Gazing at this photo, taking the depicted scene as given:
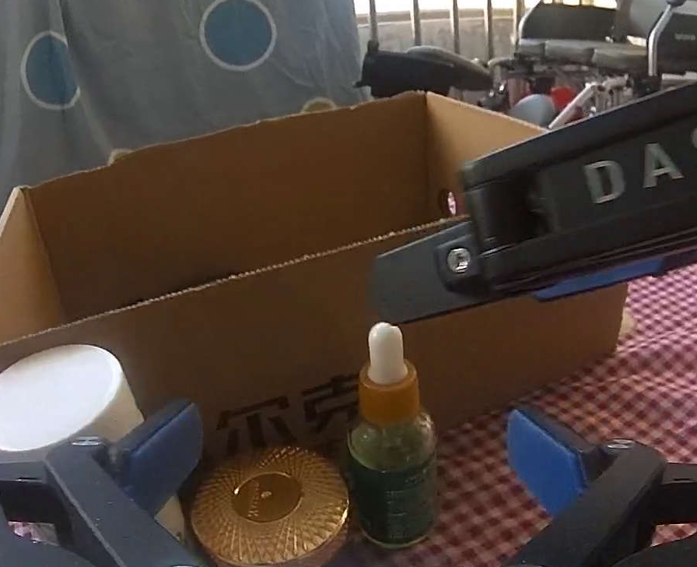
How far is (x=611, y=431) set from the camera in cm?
24.6

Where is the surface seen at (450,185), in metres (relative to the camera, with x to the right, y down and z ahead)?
(0.073, -0.070, 0.409)

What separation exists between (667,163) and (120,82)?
1.524 m

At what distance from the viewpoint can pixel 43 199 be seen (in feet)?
1.085

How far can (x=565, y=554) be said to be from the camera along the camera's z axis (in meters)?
0.066

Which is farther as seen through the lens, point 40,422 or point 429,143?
point 429,143

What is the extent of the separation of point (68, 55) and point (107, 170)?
119.7cm

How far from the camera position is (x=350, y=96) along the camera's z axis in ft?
5.293

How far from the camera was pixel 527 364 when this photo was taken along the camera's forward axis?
0.263 metres

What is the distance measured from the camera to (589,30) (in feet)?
4.760

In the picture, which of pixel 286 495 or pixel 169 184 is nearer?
pixel 286 495

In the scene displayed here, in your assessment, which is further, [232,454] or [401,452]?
[232,454]

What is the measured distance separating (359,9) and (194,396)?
160.9cm

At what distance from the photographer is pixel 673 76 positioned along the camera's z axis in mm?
1101

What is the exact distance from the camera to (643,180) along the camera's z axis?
71 millimetres

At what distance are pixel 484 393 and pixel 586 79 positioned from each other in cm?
130.5

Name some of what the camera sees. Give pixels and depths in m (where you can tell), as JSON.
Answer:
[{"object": "white-capped pill bottle", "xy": [54, 404], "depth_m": 0.143}, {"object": "wheelchair", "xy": [626, 34]}, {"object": "green dropper bottle", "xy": [393, 466], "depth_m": 0.186}, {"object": "open cardboard box", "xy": [276, 307], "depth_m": 0.194}, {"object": "gold round jar", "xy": [270, 507], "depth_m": 0.182}]

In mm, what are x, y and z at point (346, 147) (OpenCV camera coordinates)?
(-1, -94, 398)
